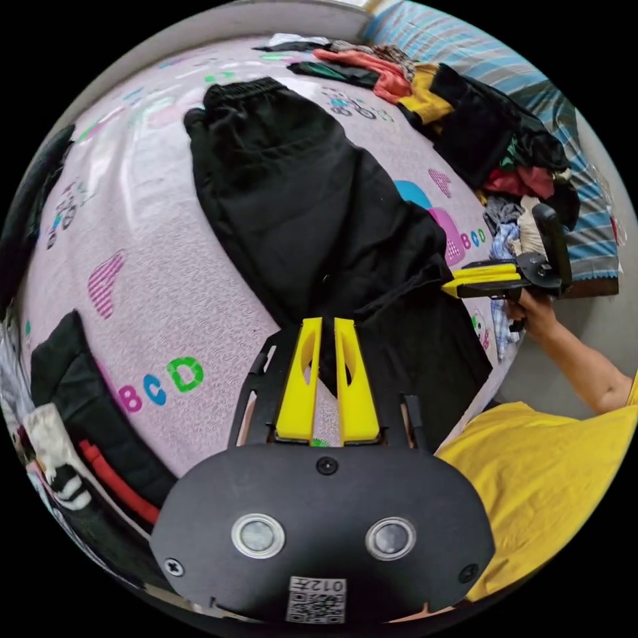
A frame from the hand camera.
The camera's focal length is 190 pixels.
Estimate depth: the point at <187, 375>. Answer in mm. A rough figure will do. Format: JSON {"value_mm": 190}
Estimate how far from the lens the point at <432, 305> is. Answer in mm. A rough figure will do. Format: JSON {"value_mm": 279}
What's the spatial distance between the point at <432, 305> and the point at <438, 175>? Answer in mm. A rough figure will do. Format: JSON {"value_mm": 404}
